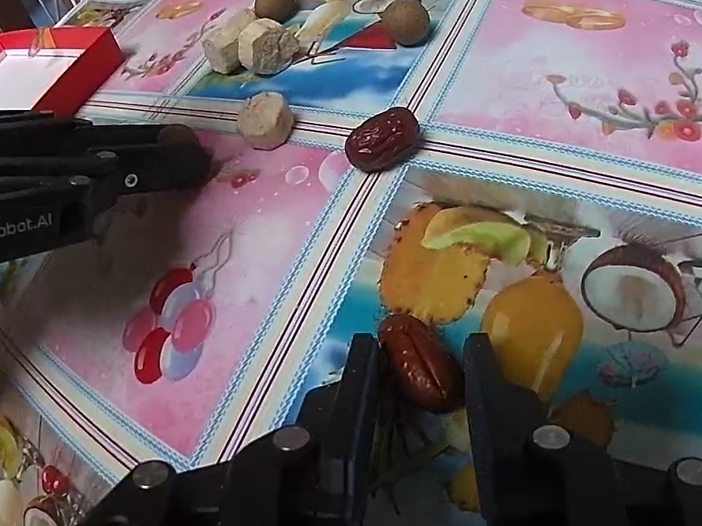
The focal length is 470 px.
(1) In the real world, how wide is the wrinkled red date? Answer in a sentence.
Solution: The wrinkled red date measures 1.6 centimeters across.
